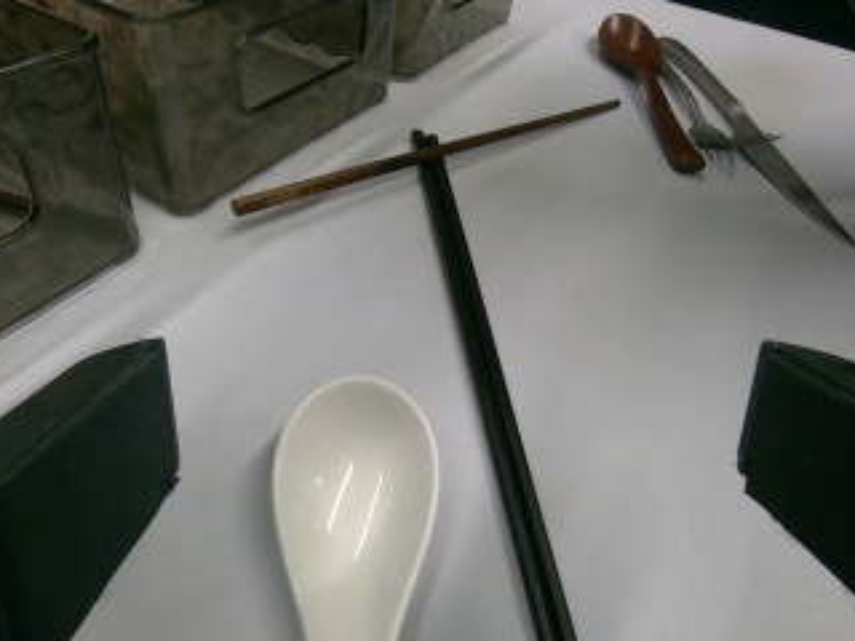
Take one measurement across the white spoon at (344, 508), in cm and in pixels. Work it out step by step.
Real size ≈ 4.0 cm
Endpoints: (273, 508), (434, 508)
Apparent size = 434 − 273 = 161 px
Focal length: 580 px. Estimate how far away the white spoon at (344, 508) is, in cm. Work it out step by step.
Depth = focal length × real size / apparent size = 580 × 4.0 / 161 = 14.4 cm
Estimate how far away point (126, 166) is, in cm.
22.9
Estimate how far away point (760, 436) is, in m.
0.073
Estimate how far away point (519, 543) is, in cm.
15.4
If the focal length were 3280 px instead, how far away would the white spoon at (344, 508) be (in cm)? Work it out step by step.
Depth = focal length × real size / apparent size = 3280 × 4.0 / 161 = 81.5 cm
